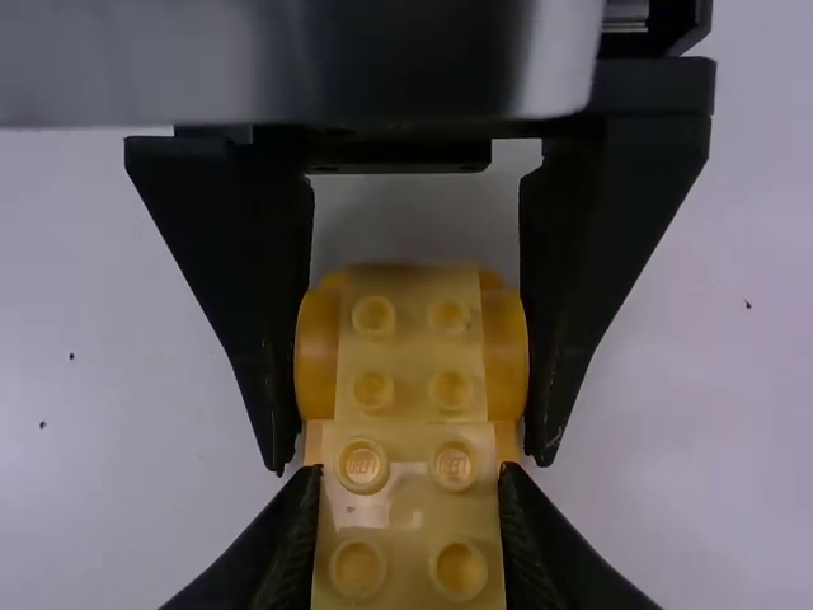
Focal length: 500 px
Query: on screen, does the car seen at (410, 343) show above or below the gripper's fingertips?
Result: above
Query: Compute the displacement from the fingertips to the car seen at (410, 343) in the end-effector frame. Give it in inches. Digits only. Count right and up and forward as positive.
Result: [0.0, 0.8, 0.9]
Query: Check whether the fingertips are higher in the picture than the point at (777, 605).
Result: yes
